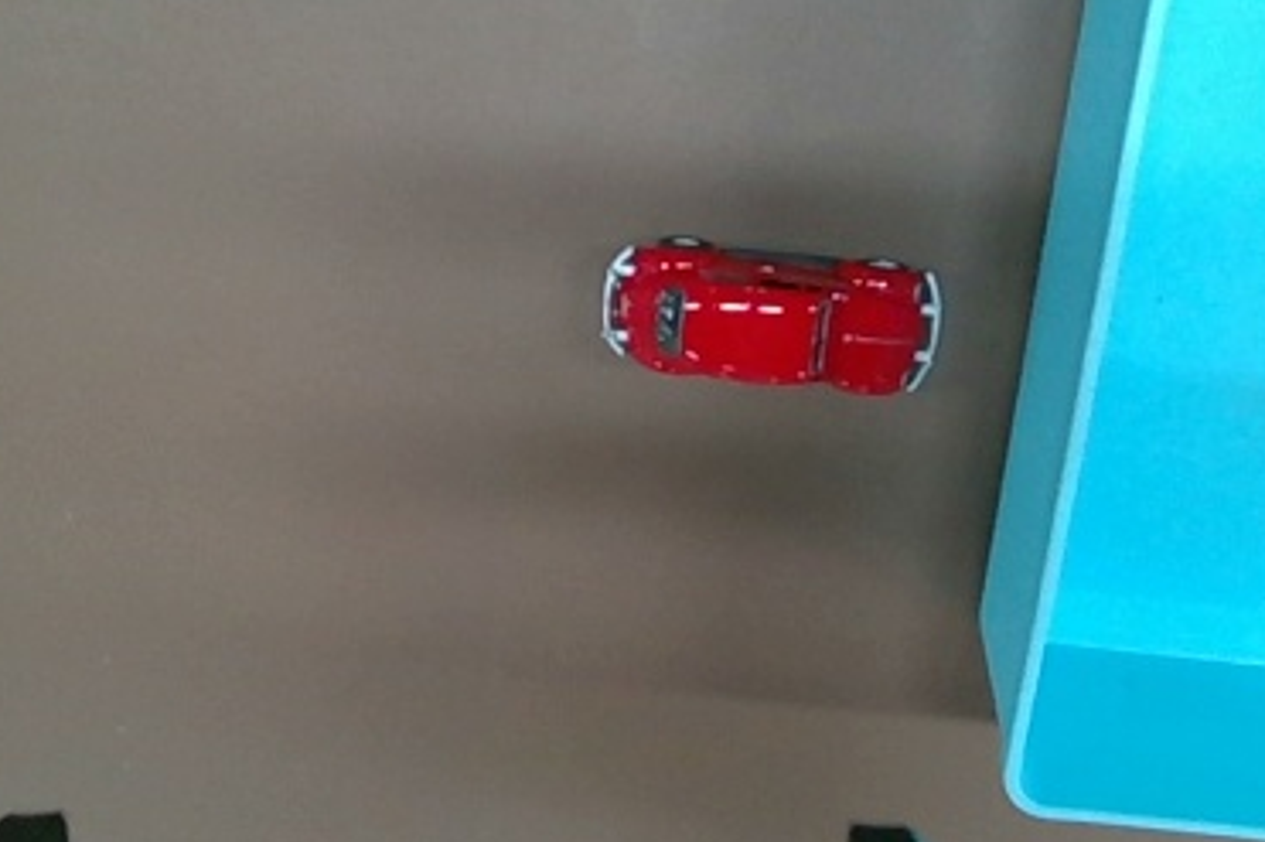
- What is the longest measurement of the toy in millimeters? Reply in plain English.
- 110 millimetres, roughly.
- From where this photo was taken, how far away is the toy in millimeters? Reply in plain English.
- 431 millimetres, roughly.
